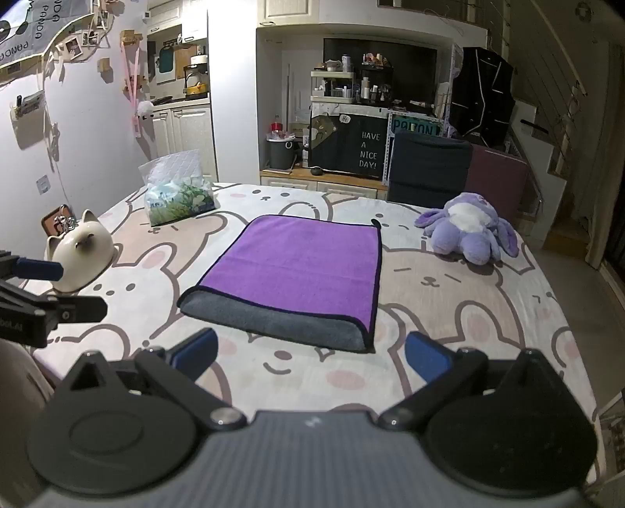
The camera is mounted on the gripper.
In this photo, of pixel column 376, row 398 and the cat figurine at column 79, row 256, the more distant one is the cat figurine at column 79, row 256.
